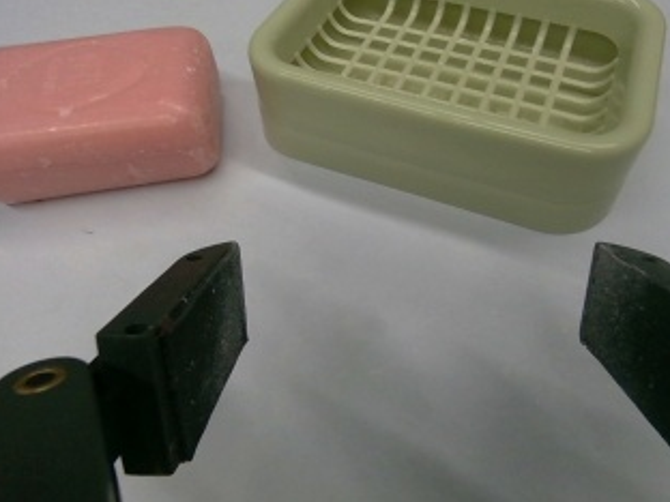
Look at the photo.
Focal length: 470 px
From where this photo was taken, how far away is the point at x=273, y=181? 0.161 meters
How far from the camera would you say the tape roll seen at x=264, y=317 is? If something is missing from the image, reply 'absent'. absent
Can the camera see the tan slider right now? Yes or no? No
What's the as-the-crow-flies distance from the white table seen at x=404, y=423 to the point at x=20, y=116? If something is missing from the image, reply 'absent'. 0.141 meters
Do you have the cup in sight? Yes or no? No
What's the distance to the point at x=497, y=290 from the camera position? 0.131 meters
